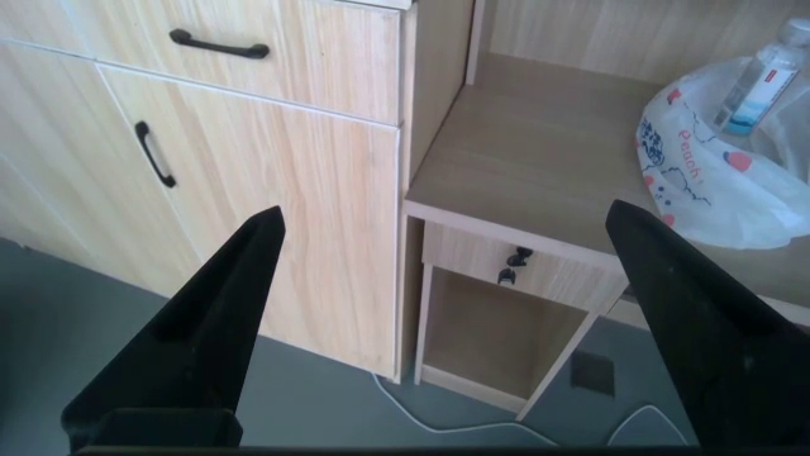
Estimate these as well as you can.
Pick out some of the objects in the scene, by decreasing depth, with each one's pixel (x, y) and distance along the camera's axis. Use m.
- wooden cabinet: [27, 218], 1.029 m
- wooden cabinet: [490, 343], 0.996 m
- wooden cabinet: [61, 127], 0.684 m
- wooden cabinet: [230, 157], 0.595 m
- clear plastic bottle: [775, 66], 0.529 m
- white plastic bag: [710, 190], 0.495 m
- wooden cabinet: [324, 55], 0.436 m

